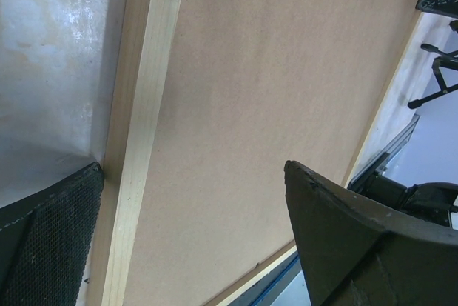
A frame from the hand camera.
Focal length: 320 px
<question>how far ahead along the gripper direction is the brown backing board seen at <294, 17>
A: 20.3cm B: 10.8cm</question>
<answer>B</answer>
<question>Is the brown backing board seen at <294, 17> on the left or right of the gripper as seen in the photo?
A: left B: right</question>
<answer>B</answer>
